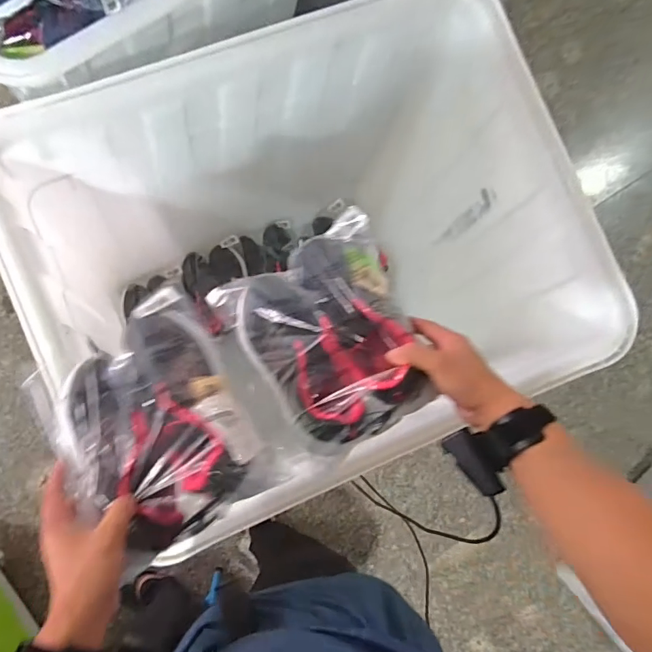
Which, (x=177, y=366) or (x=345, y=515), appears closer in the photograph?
(x=177, y=366)

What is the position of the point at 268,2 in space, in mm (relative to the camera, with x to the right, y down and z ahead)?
(-134, -668, 1081)

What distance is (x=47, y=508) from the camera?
411 mm

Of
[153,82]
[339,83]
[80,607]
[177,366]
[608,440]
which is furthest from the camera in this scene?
[608,440]

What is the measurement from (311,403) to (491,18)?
0.760 m

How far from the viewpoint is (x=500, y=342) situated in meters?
1.127

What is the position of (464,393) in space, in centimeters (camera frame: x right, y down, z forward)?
(13.4, 7.2, 47.7)

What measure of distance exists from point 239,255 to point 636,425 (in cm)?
136.9

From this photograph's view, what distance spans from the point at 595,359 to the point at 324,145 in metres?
0.750

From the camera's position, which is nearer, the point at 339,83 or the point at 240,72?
the point at 240,72

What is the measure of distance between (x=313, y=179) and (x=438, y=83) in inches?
14.84

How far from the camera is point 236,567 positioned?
1.229 metres

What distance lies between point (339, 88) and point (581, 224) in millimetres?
524

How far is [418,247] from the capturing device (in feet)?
4.301

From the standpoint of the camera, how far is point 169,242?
122.0cm

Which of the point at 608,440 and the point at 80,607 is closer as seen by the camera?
the point at 80,607

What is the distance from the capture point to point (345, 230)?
0.619 metres

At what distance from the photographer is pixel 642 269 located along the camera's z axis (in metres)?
1.704

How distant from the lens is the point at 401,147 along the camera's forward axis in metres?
1.224

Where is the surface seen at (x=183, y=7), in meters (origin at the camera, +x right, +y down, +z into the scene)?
(-0.264, -0.559, 0.896)

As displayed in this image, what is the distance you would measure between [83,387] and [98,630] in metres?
0.263

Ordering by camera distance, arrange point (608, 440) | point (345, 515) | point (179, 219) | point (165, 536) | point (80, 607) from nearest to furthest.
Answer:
point (80, 607) → point (165, 536) → point (179, 219) → point (345, 515) → point (608, 440)

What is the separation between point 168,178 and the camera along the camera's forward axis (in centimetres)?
101.0
